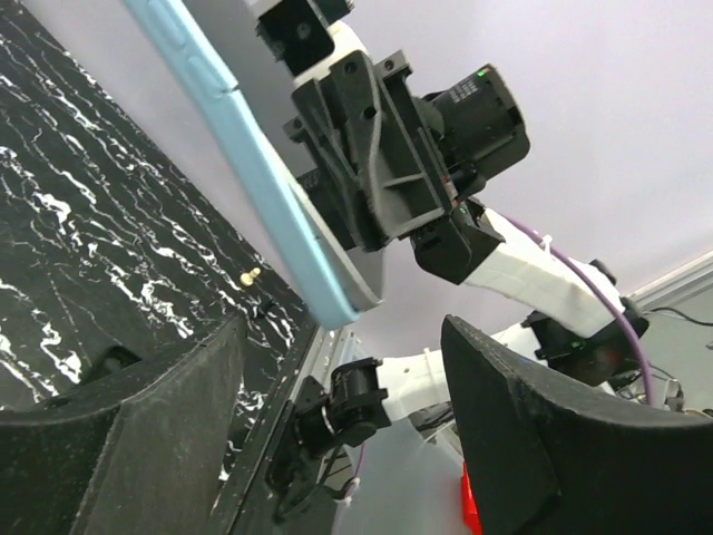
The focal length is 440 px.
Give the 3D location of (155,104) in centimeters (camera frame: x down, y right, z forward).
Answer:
(-27.7, -32.0, 71.9)

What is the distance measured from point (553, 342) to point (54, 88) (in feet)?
2.411

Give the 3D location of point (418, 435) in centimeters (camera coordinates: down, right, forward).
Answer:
(32.2, 13.7, 85.4)

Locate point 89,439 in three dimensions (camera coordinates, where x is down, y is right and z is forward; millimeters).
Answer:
(24, -37, 61)

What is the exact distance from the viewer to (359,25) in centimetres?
60.7

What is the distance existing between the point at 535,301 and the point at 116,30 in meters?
0.738

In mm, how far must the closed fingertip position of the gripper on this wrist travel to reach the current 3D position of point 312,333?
626

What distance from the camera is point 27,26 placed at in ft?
2.088

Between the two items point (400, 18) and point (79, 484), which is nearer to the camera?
point (79, 484)

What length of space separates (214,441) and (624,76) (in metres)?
0.697

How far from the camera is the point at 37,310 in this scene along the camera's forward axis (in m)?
0.413

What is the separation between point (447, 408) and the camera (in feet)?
2.832

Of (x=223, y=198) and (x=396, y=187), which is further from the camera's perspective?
(x=223, y=198)

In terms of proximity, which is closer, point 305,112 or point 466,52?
point 305,112

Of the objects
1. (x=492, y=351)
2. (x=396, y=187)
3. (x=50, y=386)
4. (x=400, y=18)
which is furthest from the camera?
(x=400, y=18)

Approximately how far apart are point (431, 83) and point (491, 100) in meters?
0.372

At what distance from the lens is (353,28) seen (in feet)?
2.003

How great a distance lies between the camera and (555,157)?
654mm

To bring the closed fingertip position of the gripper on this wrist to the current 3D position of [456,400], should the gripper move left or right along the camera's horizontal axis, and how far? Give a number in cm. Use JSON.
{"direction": "right", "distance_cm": 3.5}

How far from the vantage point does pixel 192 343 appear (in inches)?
4.34

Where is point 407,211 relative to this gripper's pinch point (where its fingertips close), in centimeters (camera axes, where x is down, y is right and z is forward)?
(-4.9, 3.3, 7.9)

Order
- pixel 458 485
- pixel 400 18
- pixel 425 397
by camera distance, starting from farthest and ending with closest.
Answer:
pixel 458 485 → pixel 400 18 → pixel 425 397

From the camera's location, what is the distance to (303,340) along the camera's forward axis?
28.94 inches

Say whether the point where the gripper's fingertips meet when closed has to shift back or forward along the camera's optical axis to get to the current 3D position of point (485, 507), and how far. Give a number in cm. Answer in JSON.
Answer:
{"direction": "back", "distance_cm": 4.4}

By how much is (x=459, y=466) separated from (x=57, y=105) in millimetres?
951

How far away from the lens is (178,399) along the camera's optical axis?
0.306 ft

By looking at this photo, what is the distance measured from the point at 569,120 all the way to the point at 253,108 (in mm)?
479
